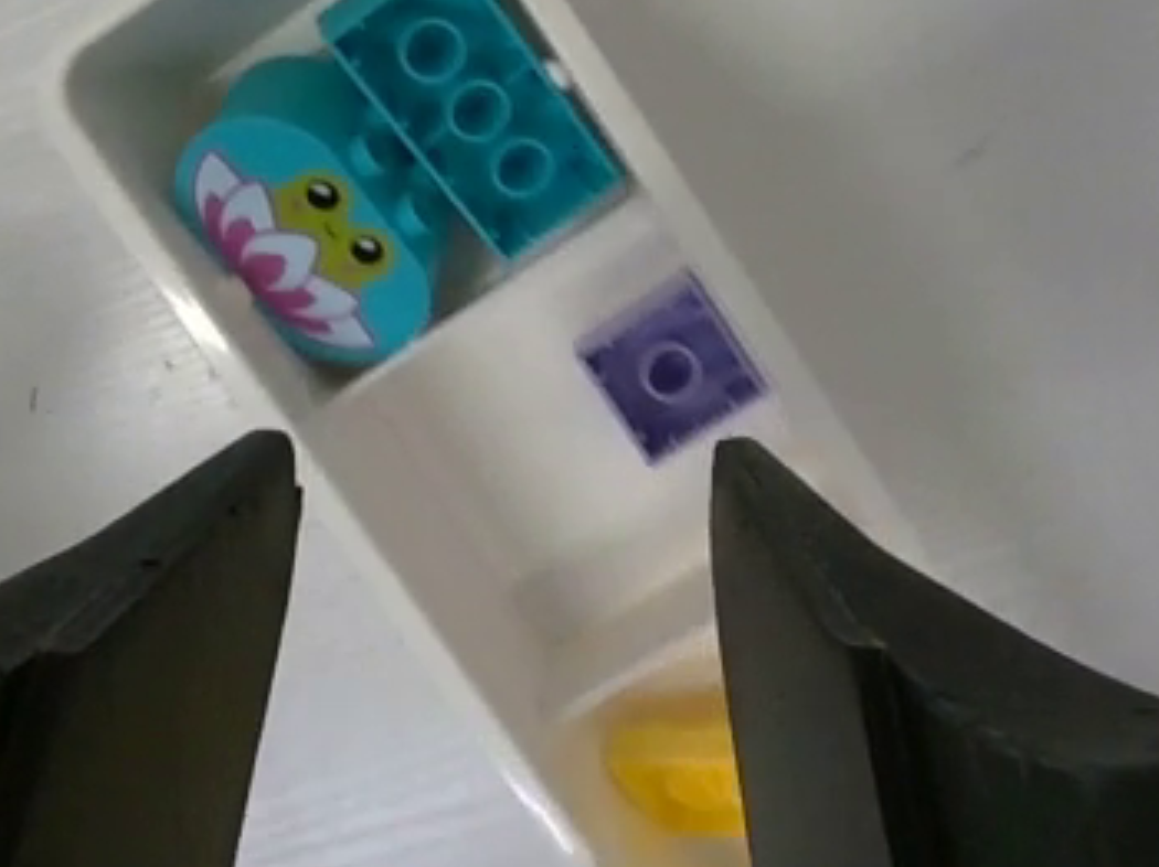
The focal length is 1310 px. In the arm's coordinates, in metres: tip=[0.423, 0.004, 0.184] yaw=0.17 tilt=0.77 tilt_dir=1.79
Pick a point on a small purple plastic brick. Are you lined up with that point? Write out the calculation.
Small purple plastic brick: at (663, 359)
Spot straight below the gripper: (565, 304)
Error right in the image ~ 0.024 m
Error up in the image ~ -0.010 m
Image right, in the arm's axes = (cos(yaw), sin(yaw)) = (cos(0.17), sin(0.17)) = (0.986, 0.169)
Image up, in the arm's axes = (-sin(yaw), cos(yaw)) = (-0.169, 0.986)
Move = error right * image right + error up * image up = 0.024 * (0.986, 0.169) + (-0.010) * (-0.169, 0.986) = (0.025, -0.006) m
Target = tip + move = (0.423, 0.004) + (0.025, -0.006) = (0.448, -0.002) m
Distance to move = sqrt(0.025**2 + (-0.006)**2) = 0.026 m
Lined up (within 0.02 m)? 0.026 >= 0.02, so no
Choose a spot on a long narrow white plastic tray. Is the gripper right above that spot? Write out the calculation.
Long narrow white plastic tray: at (478, 474)
Spot straight below the gripper: (565, 304)
Error right in the image ~ -0.021 m
Error up in the image ~ -0.042 m
Image right, in the arm's axes = (cos(yaw), sin(yaw)) = (cos(0.17), sin(0.17)) = (0.986, 0.169)
Image up, in the arm's axes = (-sin(yaw), cos(yaw)) = (-0.169, 0.986)
Move = error right * image right + error up * image up = -0.021 * (0.986, 0.169) + (-0.042) * (-0.169, 0.986) = (-0.014, -0.045) m
Target = tip + move = (0.423, 0.004) + (-0.014, -0.045) = (0.409, -0.041) m
Distance to move = sqrt((-0.014)**2 + (-0.045)**2) = 0.047 m
Lined up (within 0.02 m)? 0.047 >= 0.02, so no
